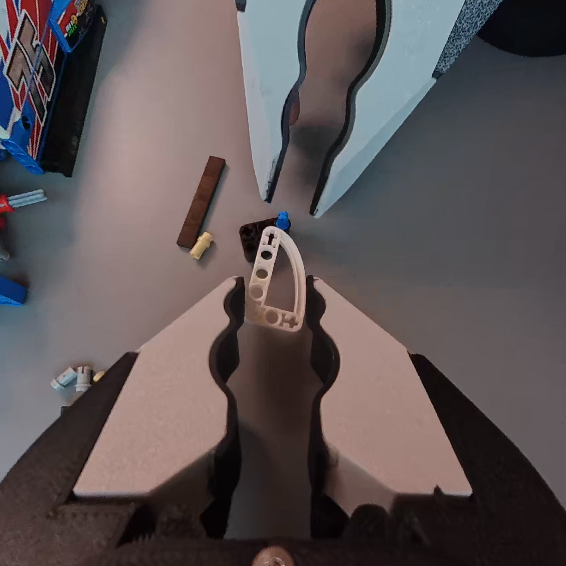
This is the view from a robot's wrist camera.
Q: Which is more close to camera, point 149,498 or the tan pin at 201,244?
A: point 149,498
Q: How far away from the viewer does the grey table at 457,256 sit? Roughly is fine. Write numbers in words.
A: eighteen centimetres
Q: need distance point 21,123 to the blue pin at 283,219
Roughly is fine. Write numbers in words.
A: twelve centimetres
